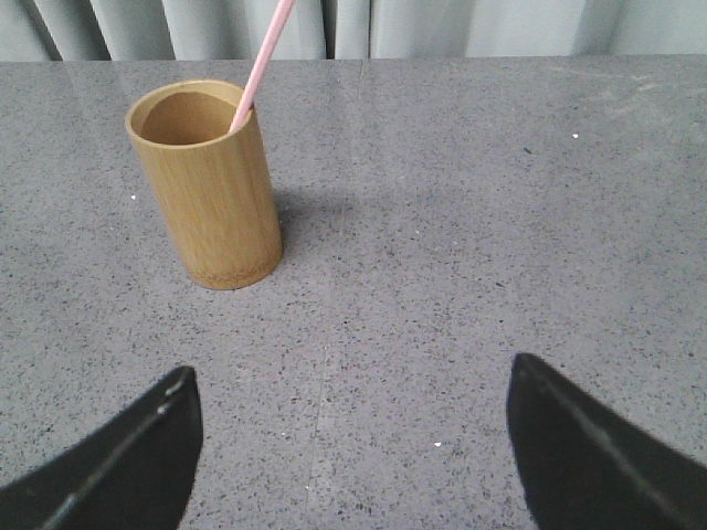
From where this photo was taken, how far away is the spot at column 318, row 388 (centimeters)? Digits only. 34.6
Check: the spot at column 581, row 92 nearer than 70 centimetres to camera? Yes
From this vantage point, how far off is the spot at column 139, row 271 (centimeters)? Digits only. 42.5
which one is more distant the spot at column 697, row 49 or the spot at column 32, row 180 spot at column 697, row 49
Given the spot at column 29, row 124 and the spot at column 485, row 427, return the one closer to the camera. spot at column 485, row 427
